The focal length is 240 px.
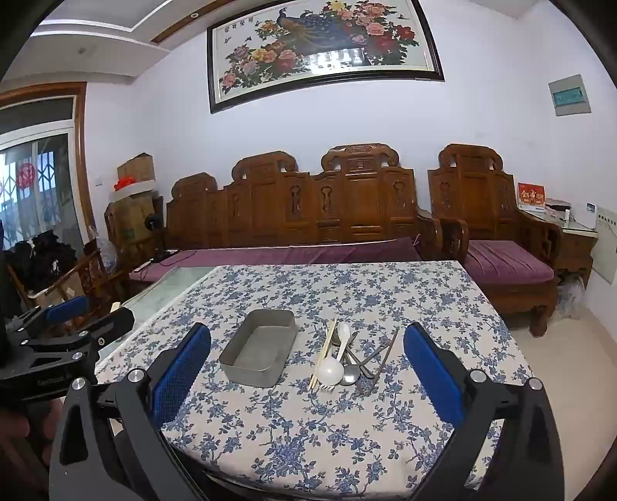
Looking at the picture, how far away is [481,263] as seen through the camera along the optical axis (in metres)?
0.921

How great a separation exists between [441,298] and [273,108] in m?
1.629

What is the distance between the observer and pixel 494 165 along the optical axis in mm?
1167

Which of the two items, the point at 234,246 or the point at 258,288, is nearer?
the point at 258,288

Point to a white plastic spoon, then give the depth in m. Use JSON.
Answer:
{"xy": [330, 371], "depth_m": 0.418}

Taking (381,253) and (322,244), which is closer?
(381,253)

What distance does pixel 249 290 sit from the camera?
32.64 inches

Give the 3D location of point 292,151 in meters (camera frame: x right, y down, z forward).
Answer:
(-0.104, -0.773, 1.567)

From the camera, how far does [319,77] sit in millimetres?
1308

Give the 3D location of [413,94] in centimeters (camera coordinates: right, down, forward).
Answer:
(71.9, -111.7, 119.8)

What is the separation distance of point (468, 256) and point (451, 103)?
1.079m

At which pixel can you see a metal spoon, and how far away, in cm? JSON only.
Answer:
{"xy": [350, 373], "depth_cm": 42.4}

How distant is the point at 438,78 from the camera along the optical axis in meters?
1.085

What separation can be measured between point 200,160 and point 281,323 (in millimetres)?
1759

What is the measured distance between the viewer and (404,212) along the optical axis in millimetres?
1426

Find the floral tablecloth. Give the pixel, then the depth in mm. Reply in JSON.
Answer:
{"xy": [347, 293], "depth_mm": 734}

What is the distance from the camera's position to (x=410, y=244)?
1.335 metres

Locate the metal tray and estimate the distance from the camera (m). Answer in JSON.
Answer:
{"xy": [259, 355], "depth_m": 0.510}

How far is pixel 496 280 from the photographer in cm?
81.7

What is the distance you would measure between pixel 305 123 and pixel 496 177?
55.37 inches
